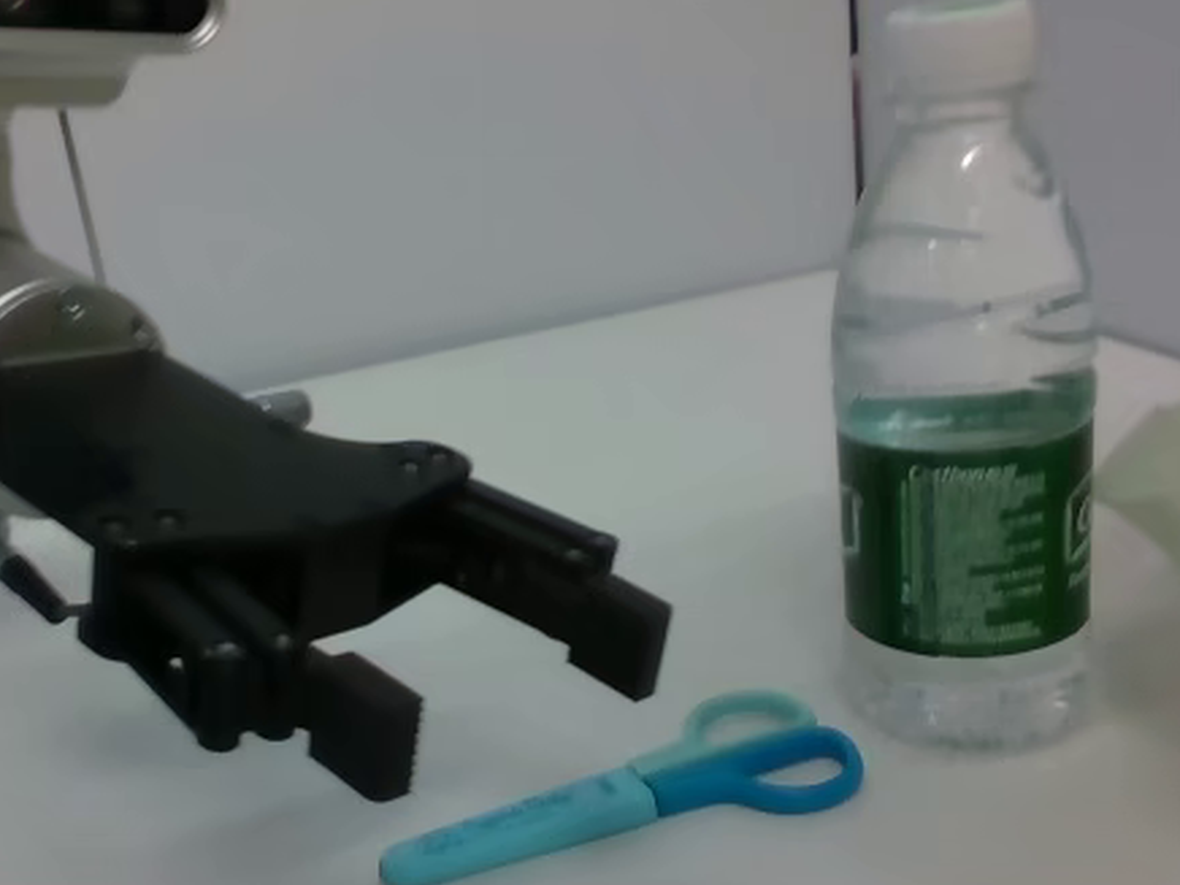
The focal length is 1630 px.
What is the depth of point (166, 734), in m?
0.482
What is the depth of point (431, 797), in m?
0.427
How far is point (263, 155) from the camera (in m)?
0.795
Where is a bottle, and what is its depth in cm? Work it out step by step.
Location: (962, 377)
Opposite edges: (964, 6), (964, 745)
Size in the image = 745 - 6 = 739 px
Actual size ≈ 17.3 cm
Distance = focal length × actual size / size in the image = 1630 × 17.3 / 739 = 38.2 cm
